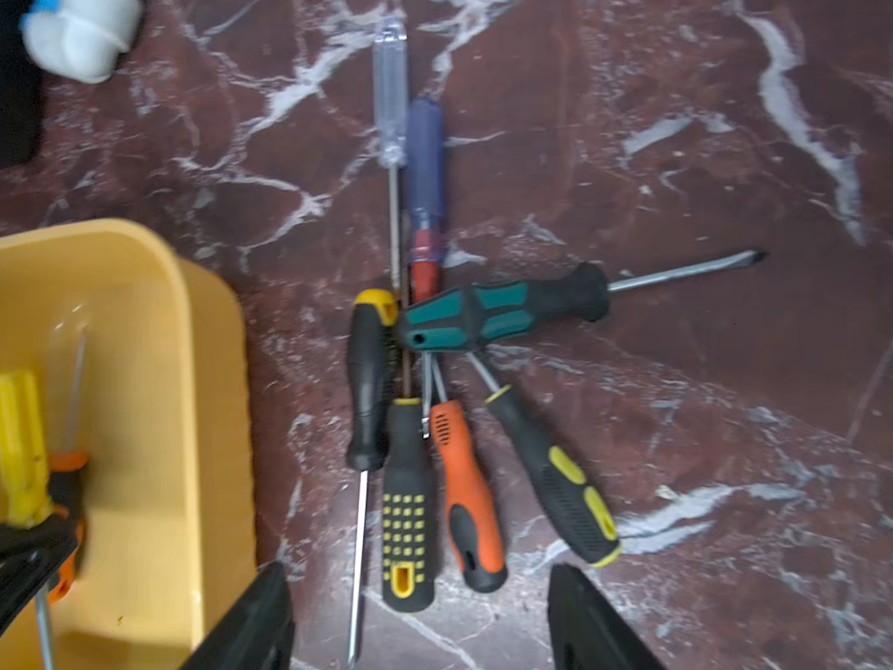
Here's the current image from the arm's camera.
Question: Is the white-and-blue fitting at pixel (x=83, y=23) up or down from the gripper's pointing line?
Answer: up

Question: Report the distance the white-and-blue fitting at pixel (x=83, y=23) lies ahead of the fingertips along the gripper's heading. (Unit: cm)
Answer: about 25.1 centimetres

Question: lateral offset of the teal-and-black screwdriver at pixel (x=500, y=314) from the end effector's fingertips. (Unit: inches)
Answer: 1.4 inches to the right

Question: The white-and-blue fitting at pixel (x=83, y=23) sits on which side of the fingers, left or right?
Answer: left

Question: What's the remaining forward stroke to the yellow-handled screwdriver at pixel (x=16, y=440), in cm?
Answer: about 9.4 centimetres

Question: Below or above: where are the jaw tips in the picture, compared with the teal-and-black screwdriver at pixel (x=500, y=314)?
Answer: below

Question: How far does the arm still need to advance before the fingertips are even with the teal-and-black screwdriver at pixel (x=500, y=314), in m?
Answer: about 0.123 metres

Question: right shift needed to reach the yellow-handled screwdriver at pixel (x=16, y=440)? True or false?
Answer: false

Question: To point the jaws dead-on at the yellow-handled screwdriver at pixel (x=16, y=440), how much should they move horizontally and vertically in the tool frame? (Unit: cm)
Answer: 18.1 centimetres to the left and 4.0 centimetres down

